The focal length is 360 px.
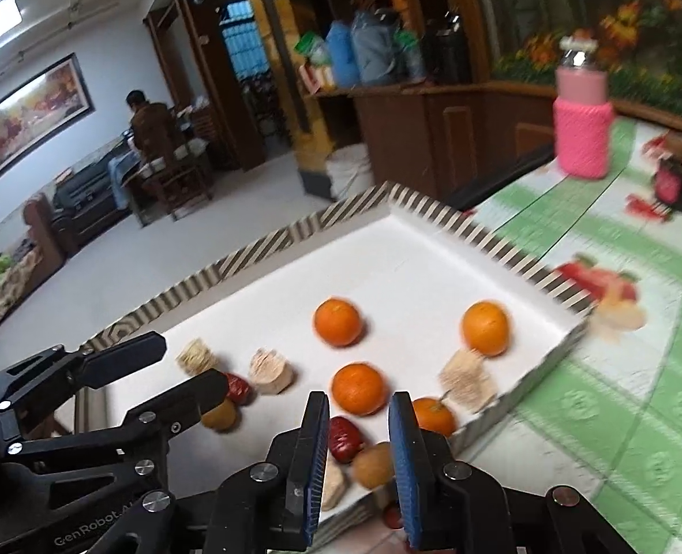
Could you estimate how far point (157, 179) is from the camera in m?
2.79

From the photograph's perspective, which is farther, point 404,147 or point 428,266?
point 404,147

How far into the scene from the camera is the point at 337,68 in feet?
5.01

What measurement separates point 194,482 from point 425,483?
0.17 metres

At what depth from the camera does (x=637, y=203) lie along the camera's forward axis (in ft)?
1.02

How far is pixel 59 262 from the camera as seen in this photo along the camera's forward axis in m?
3.19

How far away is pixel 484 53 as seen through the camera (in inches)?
43.44

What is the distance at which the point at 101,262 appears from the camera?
2772 millimetres

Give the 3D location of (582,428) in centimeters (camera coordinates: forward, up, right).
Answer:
(15.4, -8.2, 13.7)

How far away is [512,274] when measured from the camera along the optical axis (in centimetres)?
23.9

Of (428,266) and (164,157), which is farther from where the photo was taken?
(164,157)

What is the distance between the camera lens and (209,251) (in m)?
2.21

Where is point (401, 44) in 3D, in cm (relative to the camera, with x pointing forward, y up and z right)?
(131.9, 104.1, 25.5)

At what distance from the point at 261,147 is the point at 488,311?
3830mm

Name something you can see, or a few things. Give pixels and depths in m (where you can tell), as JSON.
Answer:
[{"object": "green patterned tablecloth", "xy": [667, 423]}, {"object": "pink knitted sleeve", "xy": [581, 135], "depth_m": 0.345}]

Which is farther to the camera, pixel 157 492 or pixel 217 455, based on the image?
pixel 217 455

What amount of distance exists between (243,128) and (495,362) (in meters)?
3.75

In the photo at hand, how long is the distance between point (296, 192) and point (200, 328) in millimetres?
2430
